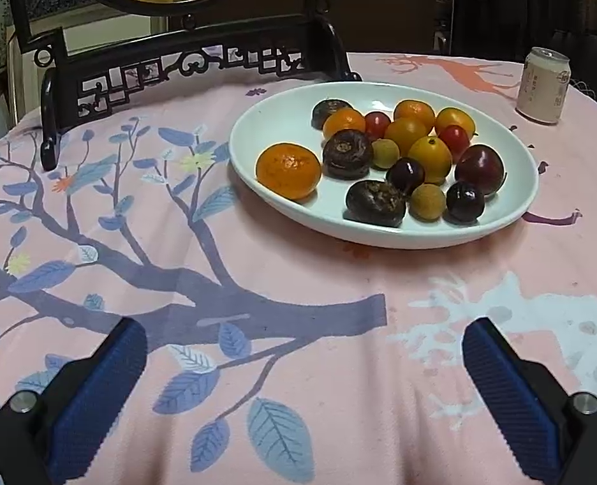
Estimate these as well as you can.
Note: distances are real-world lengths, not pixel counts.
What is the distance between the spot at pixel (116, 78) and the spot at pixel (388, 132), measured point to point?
0.324 m
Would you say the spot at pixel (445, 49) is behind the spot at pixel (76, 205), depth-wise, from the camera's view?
yes
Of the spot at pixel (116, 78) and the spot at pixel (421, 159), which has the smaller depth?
the spot at pixel (421, 159)
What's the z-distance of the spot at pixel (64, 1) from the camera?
1.012 m
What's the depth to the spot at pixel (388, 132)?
0.318 m
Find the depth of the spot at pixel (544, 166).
0.329 m
